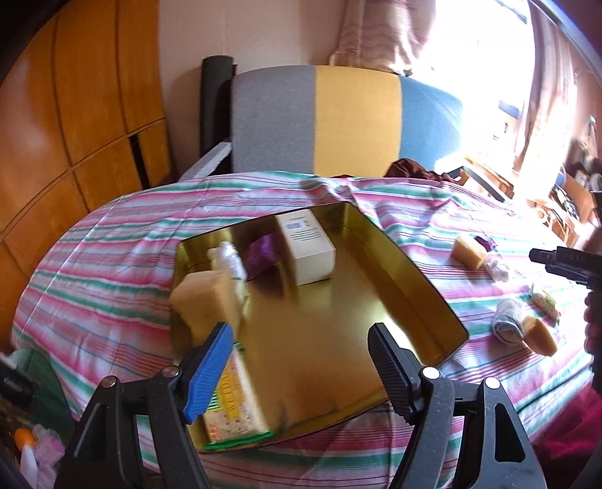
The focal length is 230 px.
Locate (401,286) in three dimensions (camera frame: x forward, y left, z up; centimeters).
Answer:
(28.9, -13.8, -3.1)

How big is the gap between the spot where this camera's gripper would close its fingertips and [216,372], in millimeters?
57

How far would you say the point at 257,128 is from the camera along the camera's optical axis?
878 mm

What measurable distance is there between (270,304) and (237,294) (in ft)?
0.158

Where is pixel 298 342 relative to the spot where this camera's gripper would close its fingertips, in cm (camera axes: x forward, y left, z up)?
(11.5, 0.1, -5.2)

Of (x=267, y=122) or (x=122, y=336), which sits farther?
(x=267, y=122)

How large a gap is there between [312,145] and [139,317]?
0.911 metres

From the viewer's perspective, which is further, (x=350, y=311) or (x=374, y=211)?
(x=374, y=211)

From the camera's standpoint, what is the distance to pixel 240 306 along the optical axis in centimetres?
26.5

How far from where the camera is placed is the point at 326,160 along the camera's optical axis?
93.8 cm

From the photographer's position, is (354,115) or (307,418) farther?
(354,115)

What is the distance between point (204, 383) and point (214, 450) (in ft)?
0.448

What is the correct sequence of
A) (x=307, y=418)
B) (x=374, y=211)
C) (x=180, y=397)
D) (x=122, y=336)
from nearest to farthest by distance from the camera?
(x=180, y=397)
(x=307, y=418)
(x=122, y=336)
(x=374, y=211)

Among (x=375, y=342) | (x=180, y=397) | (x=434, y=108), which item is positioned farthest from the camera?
(x=434, y=108)

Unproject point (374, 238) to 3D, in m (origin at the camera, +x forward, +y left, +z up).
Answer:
(0.322, -0.108, 0.036)

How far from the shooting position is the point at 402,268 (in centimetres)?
27.8

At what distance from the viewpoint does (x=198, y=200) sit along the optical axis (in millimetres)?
481

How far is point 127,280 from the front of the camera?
31.3 centimetres

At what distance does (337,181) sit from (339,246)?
0.968 feet

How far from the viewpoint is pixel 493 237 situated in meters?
0.407

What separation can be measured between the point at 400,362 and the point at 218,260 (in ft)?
0.870

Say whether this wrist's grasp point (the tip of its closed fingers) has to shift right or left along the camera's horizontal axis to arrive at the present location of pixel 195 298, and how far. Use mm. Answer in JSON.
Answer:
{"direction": "left", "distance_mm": 94}

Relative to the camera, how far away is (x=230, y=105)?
87.9 centimetres

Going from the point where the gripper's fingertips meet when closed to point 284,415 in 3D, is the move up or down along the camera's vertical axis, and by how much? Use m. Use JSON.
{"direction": "down", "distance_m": 0.110}

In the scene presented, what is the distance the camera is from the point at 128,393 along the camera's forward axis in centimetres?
5.9

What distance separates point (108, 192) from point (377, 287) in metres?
1.064

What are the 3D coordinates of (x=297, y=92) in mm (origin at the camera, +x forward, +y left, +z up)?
(789, 8, 728)
